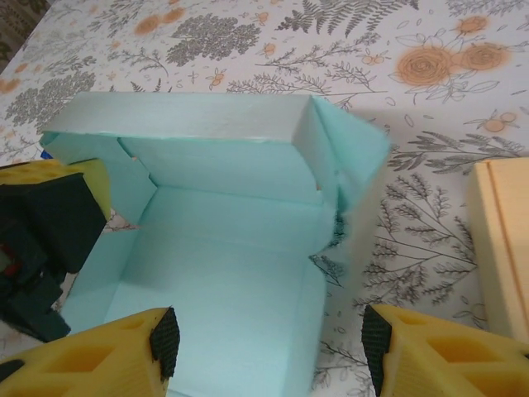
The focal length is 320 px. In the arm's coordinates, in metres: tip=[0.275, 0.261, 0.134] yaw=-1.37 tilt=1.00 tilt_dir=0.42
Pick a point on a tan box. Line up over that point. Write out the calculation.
Tan box: pixel (504, 248)
Where the gripper would land: (335, 352)
Error right in the picture ≈ 0.091 m
Error up in the picture ≈ 0.038 m
Picture right, in the arm's axes = (cos(yaw), sin(yaw)) = (cos(-1.37), sin(-1.37)) = (0.199, -0.980)
Picture up, in the arm's axes = (-sin(yaw), cos(yaw)) = (0.980, 0.199)
Move = error right * picture right + error up * picture up = 0.091 * (0.199, -0.980) + 0.038 * (0.980, 0.199) = (0.055, -0.082) m
New position = tip + move = (0.275, 0.261) + (0.055, -0.082) = (0.330, 0.179) m
Length of the move = sqrt(0.055^2 + (-0.082)^2) = 0.099 m
Lined up to begin with (within 0.02 m)? 0.099 >= 0.02, so no
